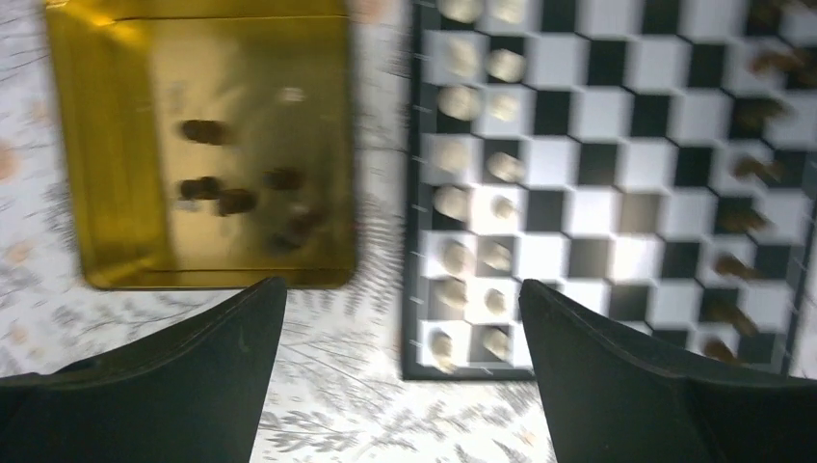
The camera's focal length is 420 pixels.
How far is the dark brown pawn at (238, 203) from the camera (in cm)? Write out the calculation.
Actual size ~ 2.6 cm
Edge pixels: (218, 203), (256, 203)
Size in pixels = 256 - 218 = 38 px
Depth = focal length * actual size / size in pixels = 420 * 2.6 / 38 = 28.7 cm
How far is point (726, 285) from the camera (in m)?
0.285
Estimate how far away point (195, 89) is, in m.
0.274
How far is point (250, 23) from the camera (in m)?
0.267
